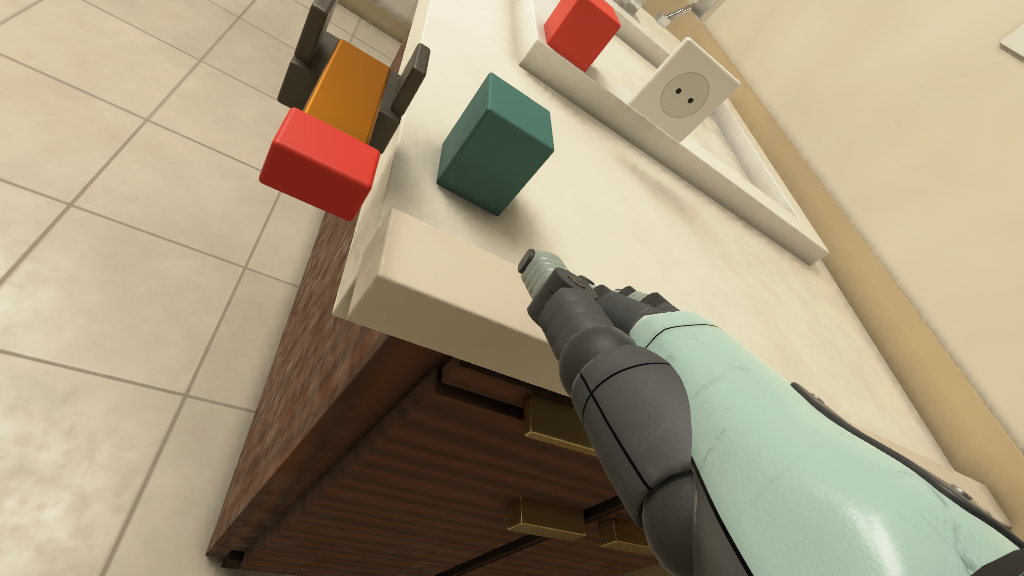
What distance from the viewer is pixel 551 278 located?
15.6cm

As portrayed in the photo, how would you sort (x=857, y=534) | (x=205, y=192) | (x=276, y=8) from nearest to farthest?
(x=857, y=534) → (x=205, y=192) → (x=276, y=8)

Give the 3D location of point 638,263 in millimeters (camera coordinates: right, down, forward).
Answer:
(112, -22, 435)

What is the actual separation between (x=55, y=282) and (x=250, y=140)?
66.2 centimetres

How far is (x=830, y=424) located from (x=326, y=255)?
100.6cm

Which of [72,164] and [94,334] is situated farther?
[72,164]

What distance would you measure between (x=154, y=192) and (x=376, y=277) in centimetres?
125.5

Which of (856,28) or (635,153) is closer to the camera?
(635,153)

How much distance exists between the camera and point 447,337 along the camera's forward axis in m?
0.260

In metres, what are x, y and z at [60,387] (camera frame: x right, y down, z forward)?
(-0.790, 0.174, 0.861)

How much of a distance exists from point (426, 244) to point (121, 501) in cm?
91.4

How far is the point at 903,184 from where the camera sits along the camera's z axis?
812 mm

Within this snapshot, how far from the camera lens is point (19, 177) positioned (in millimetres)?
1018

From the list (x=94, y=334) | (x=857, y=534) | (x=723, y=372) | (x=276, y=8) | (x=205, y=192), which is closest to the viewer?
(x=857, y=534)

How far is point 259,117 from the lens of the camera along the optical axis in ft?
4.992

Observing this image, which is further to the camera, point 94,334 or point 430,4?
point 94,334

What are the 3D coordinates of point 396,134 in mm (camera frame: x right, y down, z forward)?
(-80, -107, 343)

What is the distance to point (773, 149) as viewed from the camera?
1.060 m

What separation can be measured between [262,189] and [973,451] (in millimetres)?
1553

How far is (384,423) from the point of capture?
47.7 cm

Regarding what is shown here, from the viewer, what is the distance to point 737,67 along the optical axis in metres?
1.264

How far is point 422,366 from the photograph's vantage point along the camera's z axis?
42.5 cm

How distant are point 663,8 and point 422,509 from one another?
175.3cm
